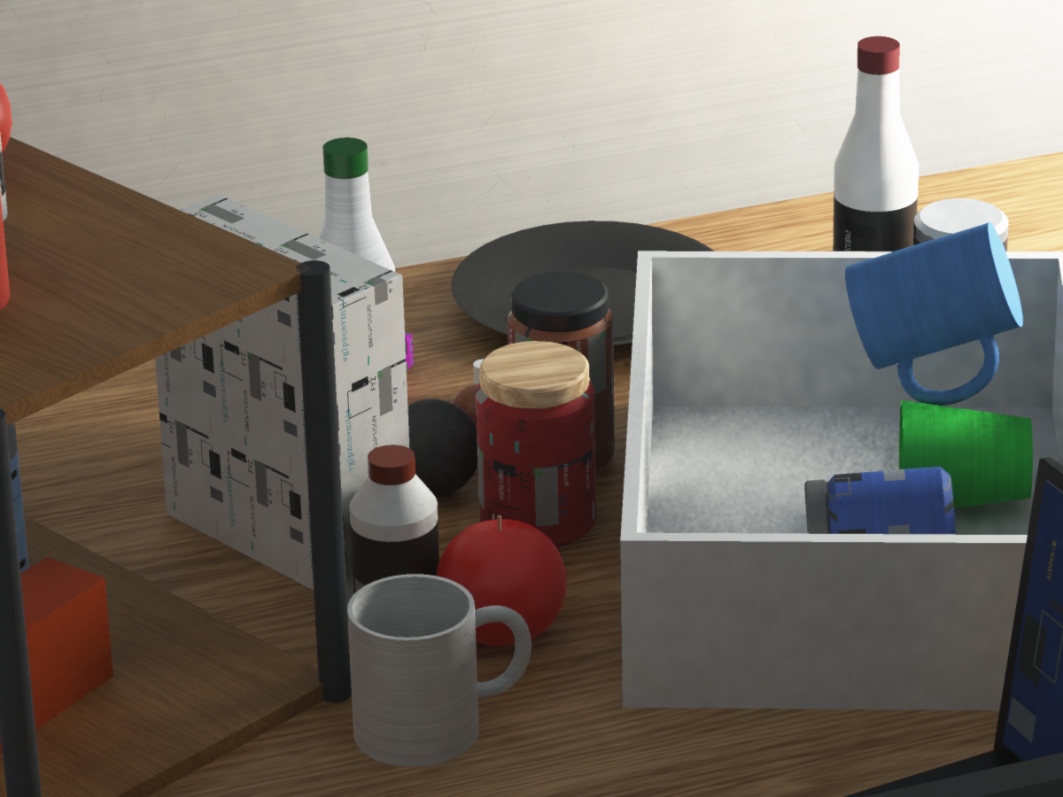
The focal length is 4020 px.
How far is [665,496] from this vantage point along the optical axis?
2.728 metres

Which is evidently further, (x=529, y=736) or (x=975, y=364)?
(x=975, y=364)

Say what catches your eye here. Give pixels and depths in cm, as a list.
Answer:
- bottle (392, 520): 254.6 cm
- cup (969, 451): 265.5 cm

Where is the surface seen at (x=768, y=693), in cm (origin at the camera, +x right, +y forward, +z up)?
(14.7, 249.1, -18.3)

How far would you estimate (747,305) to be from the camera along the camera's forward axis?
280.1 centimetres

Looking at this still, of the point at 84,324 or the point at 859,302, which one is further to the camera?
the point at 859,302

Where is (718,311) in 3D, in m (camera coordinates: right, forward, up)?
(0.131, 2.804, 0.061)

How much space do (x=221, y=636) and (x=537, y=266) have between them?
22.40 inches

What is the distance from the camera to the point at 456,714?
2.441 m

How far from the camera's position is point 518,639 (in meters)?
2.469

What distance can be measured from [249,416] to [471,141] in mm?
621

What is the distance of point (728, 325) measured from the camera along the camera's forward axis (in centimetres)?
280.9

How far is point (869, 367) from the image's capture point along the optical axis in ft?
9.249

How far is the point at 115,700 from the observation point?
98.39 inches

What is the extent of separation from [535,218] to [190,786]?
910 mm

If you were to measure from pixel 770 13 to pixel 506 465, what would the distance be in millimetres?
709

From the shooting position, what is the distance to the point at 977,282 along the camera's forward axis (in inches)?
104.38
